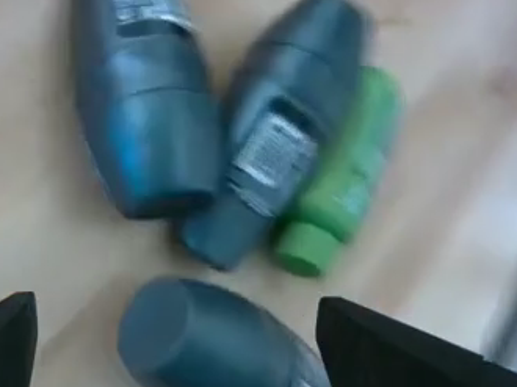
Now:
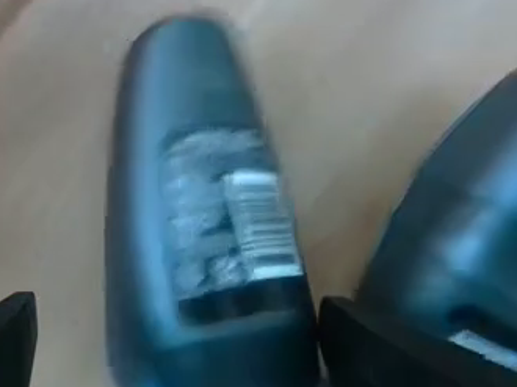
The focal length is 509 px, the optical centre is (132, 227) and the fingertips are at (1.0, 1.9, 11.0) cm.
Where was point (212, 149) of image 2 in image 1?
out of view
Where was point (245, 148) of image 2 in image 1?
out of view
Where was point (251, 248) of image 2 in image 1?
[160, 7]
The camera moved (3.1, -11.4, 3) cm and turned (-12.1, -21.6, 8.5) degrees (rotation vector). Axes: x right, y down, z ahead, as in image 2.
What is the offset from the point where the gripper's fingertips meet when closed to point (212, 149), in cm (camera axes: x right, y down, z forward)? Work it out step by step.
Match in image 1: out of view, so can't triangulate
Estimated depth ≈ 11.8 cm
Right of the camera = (x − centre x) × depth / focal length = (212 − 132) × 11.8 / 509 = 1.9 cm
Down from the camera = (y − centre y) × depth / focal length = (149 − 227) × 11.8 / 509 = -1.8 cm
From the fingertips = (right, down, depth) − fingertips = (1.9, -1.8, 11.8) − (1.0, 1.9, 11.0) = (0.9, -3.7, 0.8) cm
Would closing now pinch that exact spot? no
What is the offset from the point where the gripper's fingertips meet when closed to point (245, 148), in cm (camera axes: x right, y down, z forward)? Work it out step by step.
Match in image 1: out of view, so can't triangulate
Estimated depth ≈ 11.8 cm
Right of the camera = (x − centre x) × depth / focal length = (245 − 132) × 11.8 / 509 = 2.6 cm
Down from the camera = (y − centre y) × depth / focal length = (148 − 227) × 11.8 / 509 = -1.8 cm
From the fingertips = (right, down, depth) − fingertips = (2.6, -1.8, 11.8) − (1.0, 1.9, 11.0) = (1.6, -3.7, 0.8) cm
Would closing now pinch that exact spot? no
